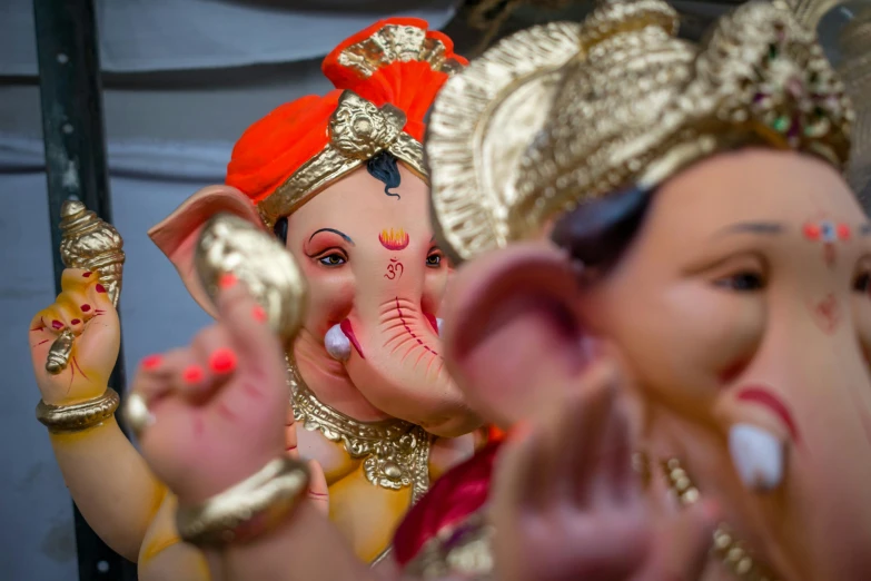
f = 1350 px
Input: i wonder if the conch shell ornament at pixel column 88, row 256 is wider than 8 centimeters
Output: no
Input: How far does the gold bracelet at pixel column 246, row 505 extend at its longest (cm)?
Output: approximately 6.6 centimeters
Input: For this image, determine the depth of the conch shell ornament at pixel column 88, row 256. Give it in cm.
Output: approximately 100.5 centimeters
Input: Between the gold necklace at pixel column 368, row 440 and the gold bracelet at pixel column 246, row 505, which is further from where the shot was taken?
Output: the gold necklace
